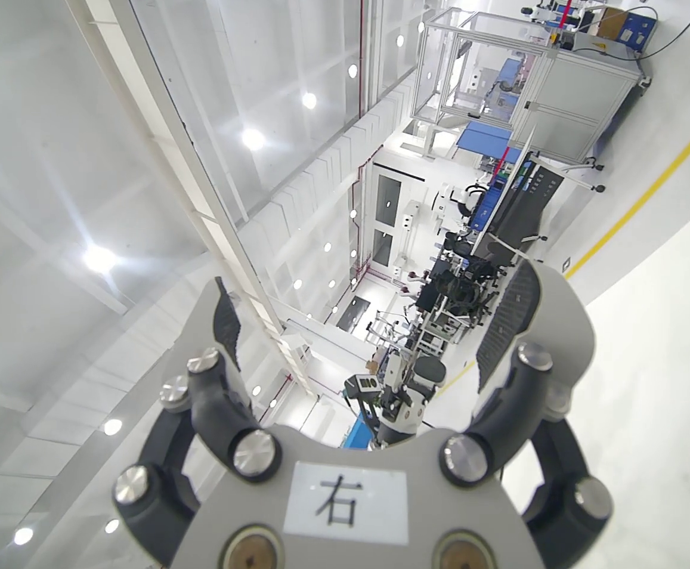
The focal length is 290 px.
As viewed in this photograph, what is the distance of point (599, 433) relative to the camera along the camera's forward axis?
418 mm

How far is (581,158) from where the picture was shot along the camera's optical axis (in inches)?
102.67

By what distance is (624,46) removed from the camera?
6.941 ft

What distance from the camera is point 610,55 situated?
2.017 m

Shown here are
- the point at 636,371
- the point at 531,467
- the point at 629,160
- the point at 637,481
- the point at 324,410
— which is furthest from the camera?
the point at 324,410

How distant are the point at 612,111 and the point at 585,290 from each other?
5.533 feet

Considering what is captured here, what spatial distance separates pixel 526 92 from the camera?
2439mm

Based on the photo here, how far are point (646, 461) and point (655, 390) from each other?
90mm

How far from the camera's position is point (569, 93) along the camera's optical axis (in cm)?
226.5

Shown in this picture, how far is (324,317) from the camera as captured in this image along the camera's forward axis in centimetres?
755.4

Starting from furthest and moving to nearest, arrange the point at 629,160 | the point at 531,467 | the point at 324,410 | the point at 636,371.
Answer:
the point at 324,410 > the point at 629,160 > the point at 531,467 > the point at 636,371

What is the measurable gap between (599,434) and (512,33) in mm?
3706

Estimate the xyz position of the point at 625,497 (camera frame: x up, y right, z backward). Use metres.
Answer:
(-0.265, 0.344, -0.327)

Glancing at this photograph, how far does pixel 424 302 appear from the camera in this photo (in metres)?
5.588

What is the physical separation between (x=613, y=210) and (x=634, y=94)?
1.308 m

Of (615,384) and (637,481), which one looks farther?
(615,384)

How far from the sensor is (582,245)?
228.3cm

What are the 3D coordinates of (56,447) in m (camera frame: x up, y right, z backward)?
(-1.983, -3.454, -3.251)

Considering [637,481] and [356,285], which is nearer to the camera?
[637,481]

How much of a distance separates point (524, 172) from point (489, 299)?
2.670 meters

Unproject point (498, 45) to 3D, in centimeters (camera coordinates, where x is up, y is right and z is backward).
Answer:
(216.7, 140.5, -226.3)

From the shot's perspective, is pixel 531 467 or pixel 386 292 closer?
pixel 531 467

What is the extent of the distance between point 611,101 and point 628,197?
1.077 metres
